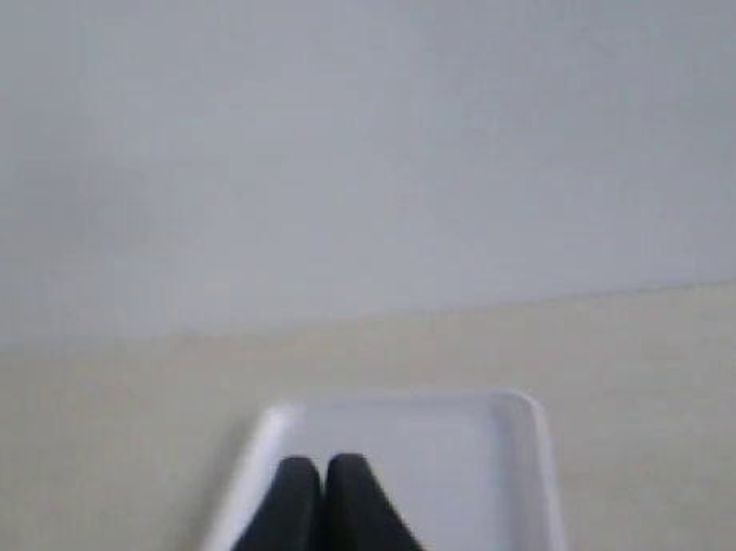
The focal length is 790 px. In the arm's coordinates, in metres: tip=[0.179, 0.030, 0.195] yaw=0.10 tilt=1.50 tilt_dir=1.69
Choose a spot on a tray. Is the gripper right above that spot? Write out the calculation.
Tray: pixel (462, 495)
Going straight down, the gripper lands: below the picture
Gap right in the picture ≈ 0.044 m
Gap up in the picture ≈ 0.283 m
Picture right, in the arm's axes = (cos(yaw), sin(yaw)) = (cos(0.10), sin(0.10)) = (0.995, 0.100)
Picture up, in the arm's axes = (-sin(yaw), cos(yaw)) = (-0.100, 0.995)
Move = gap right · picture right + gap up · picture up = 0.044 · (0.995, 0.100) + 0.283 · (-0.100, 0.995) = (0.015, 0.286) m
Goal = tip + move = (0.179, 0.030) + (0.015, 0.286) = (0.194, 0.316) m
Length of the move = √(0.015² + 0.286²) = 0.286 m
Lined up (within 0.02 m)? 0.286 ≥ 0.02, so no
